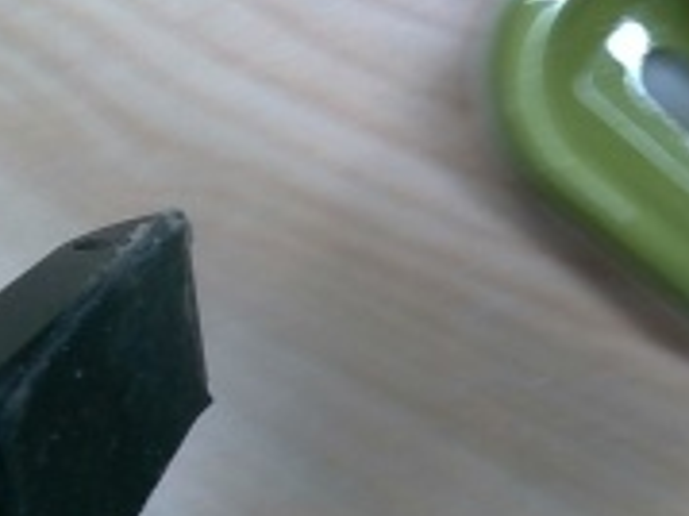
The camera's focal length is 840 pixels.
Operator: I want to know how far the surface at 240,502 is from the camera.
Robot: ~16.9 centimeters
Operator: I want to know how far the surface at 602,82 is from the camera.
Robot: ~14.7 centimeters
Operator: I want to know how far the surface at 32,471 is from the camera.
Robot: ~7.1 centimeters
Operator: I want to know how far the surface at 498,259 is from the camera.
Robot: ~15.8 centimeters
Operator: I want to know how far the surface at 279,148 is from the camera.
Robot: ~15.7 centimeters
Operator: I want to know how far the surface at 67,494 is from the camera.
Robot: ~7.6 centimeters
